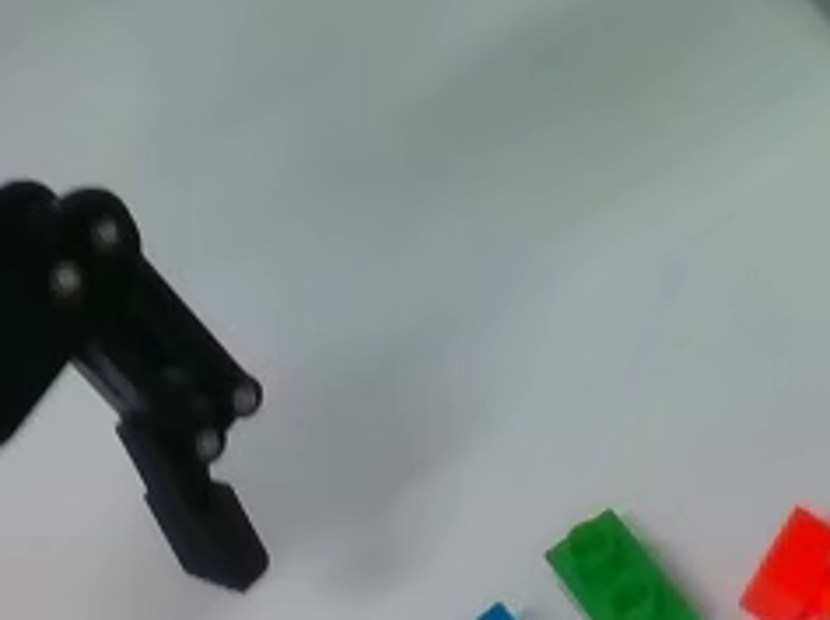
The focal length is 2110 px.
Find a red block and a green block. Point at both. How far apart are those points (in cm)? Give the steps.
Red block: at (803, 586), depth ≈ 36.5 cm
Green block: at (600, 565), depth ≈ 38.6 cm
Difference across the image ≈ 3.4 cm
Depth difference = 38.6 - 36.5 = 2.1 cm
Straight-line distance = sqrt(difference across the image^2 + depth difference^2) = sqrt(3.4^2 + 2.1^2) = 4.0 cm
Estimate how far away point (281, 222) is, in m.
0.523
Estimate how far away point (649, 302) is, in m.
0.449
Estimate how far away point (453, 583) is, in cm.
41.2
